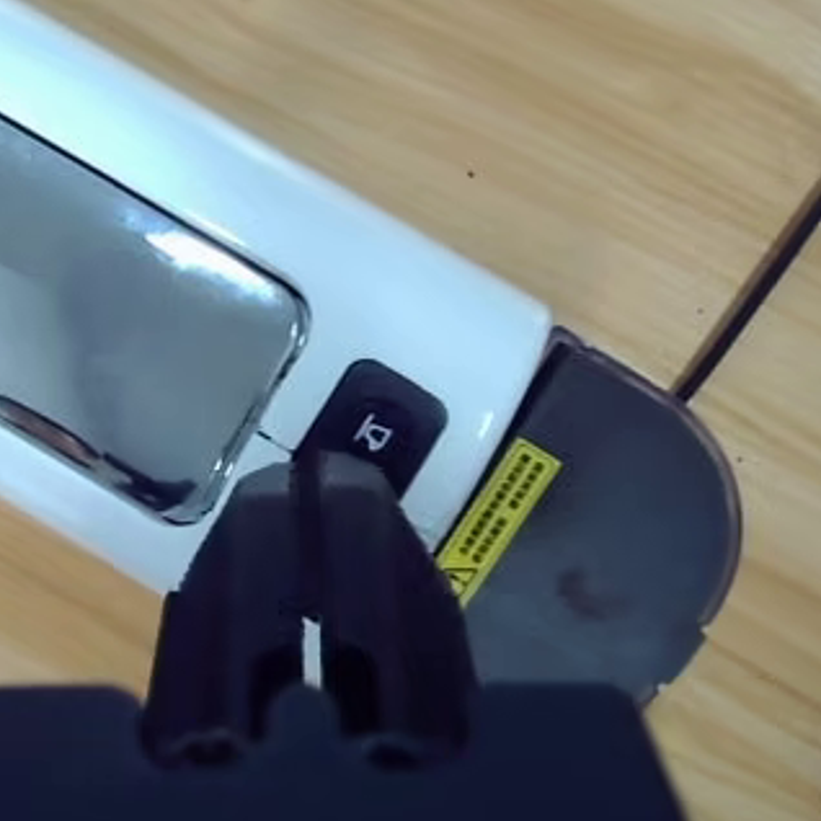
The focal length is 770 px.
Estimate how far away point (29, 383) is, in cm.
14.4
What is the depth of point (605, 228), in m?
0.329
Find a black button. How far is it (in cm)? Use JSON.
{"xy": [378, 419], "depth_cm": 13.5}
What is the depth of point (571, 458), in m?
0.183
